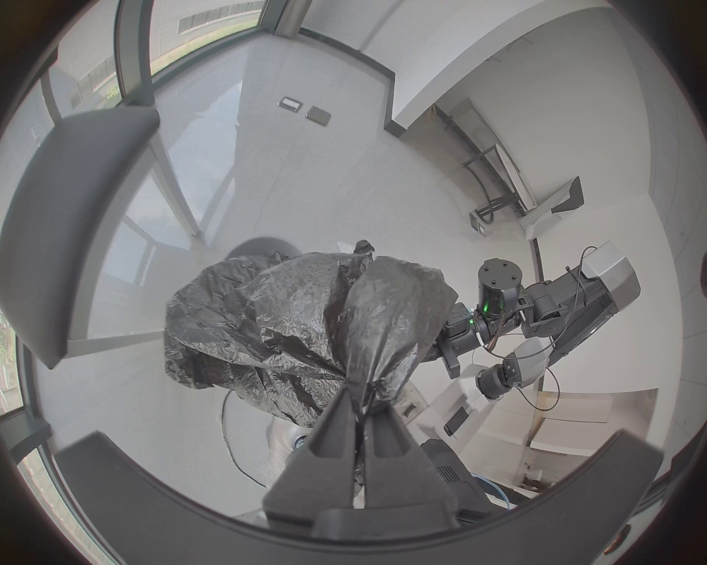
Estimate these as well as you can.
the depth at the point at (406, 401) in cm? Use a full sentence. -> The distance between the camera and the point at (406, 401) comes out to 48 centimetres.
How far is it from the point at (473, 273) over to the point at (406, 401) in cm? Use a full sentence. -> The straight-line distance between the point at (473, 273) and the point at (406, 401) is 107 centimetres.
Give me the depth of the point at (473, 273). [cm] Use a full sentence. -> Along the camera's viewing axis, the point at (473, 273) is 119 centimetres out.
